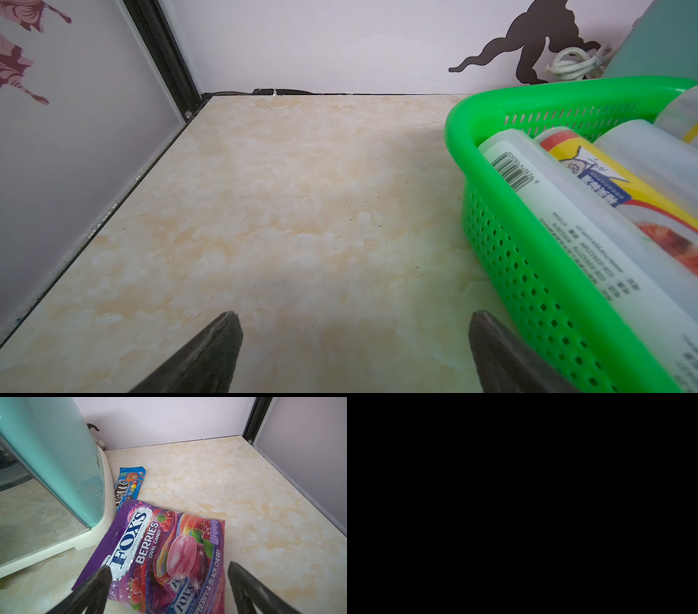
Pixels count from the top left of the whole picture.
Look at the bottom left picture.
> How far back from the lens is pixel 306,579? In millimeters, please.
144 mm
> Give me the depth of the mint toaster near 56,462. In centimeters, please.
11.1 cm
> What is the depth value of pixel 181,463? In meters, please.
0.308 m
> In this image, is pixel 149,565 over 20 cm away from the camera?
no
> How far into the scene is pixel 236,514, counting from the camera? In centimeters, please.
20.5 cm
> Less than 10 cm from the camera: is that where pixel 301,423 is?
no
